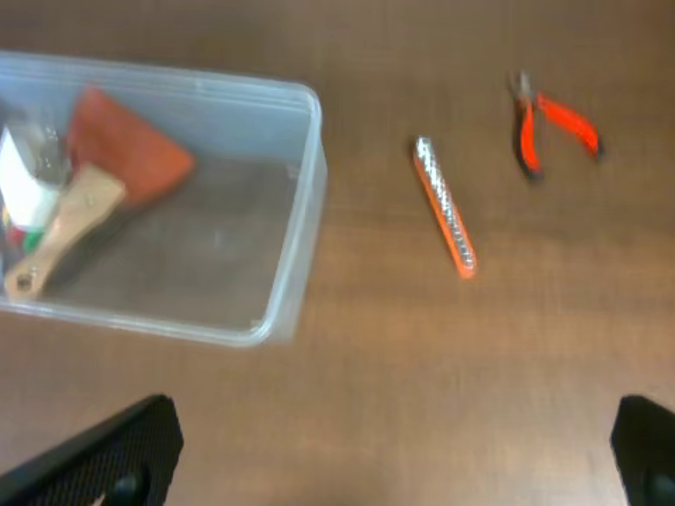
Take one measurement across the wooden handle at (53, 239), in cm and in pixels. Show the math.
Real span: about 12.7 cm
Opposite edges: (7, 293), (110, 175)
Span in pixels = sqrt((110 - 7)^2 + (293 - 175)^2) = 157 px
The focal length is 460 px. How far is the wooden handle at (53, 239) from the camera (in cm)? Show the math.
Depth = focal length * real span / span in pixels = 460 * 12.7 / 157 = 37.2 cm
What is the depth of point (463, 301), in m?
0.381
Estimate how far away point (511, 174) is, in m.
0.413
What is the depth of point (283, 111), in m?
0.349
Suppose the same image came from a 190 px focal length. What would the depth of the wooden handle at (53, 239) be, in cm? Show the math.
Depth = focal length * real span / span in pixels = 190 * 12.7 / 157 = 15.4 cm
